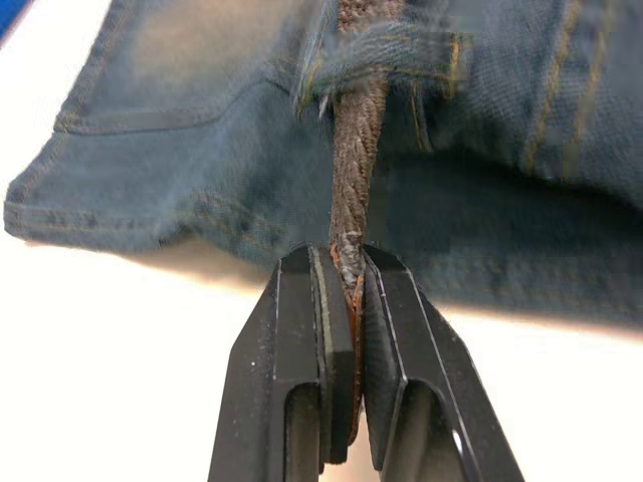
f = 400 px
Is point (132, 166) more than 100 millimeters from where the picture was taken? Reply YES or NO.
YES
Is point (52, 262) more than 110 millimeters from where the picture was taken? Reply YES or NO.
YES
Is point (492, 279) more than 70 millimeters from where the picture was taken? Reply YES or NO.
YES
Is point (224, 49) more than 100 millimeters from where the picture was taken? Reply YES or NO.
YES
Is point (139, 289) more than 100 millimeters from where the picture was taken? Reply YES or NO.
YES
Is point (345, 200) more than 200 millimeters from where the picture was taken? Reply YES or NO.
NO
